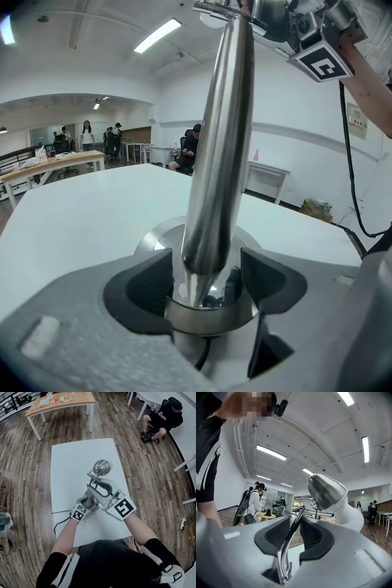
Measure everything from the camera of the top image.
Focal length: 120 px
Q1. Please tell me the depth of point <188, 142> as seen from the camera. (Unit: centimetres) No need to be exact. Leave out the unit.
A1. 205

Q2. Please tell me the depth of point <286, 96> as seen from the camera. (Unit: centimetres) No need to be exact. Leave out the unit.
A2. 127

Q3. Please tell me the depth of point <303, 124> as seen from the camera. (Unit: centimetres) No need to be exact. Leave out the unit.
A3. 129

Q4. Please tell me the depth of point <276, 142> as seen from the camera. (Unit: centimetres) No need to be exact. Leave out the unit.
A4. 172

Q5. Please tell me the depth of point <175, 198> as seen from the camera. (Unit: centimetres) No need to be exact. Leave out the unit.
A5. 31

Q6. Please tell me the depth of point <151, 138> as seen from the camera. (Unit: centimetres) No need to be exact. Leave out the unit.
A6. 393

